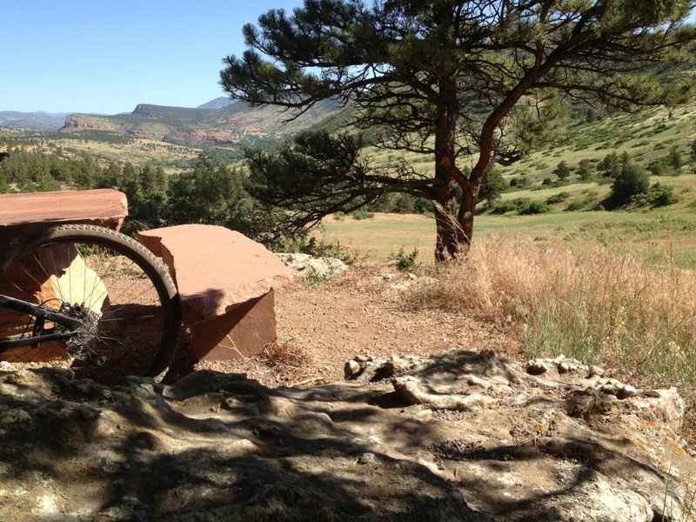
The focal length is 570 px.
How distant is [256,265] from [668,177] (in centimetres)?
3764

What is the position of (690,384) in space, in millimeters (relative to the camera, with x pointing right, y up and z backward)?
(1760, -638, -2918)

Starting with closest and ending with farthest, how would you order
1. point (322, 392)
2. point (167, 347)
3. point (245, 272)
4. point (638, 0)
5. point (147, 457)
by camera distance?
point (147, 457) < point (322, 392) < point (167, 347) < point (245, 272) < point (638, 0)

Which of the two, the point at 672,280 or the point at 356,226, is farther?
the point at 356,226

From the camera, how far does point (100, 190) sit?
432 centimetres

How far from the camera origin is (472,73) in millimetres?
8898

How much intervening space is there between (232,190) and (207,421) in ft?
83.4

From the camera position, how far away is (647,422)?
218 centimetres

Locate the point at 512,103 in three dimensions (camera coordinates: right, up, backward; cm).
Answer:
(245, 233, -842)

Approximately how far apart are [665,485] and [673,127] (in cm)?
5612

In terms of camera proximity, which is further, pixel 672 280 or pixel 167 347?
pixel 672 280

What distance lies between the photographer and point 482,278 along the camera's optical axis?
4.72 metres

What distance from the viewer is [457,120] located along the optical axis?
9484mm

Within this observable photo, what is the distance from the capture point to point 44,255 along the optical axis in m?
3.23

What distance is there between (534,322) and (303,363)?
61.4 inches

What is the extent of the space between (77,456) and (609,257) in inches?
163

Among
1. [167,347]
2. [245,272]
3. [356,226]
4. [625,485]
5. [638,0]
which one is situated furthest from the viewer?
[356,226]

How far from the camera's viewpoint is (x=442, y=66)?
739 centimetres

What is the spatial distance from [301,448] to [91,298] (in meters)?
2.61

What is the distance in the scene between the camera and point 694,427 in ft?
8.67

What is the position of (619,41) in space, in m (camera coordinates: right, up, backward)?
(3.78, 3.06, -7.91)

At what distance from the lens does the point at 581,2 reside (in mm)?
7828

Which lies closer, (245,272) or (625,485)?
(625,485)
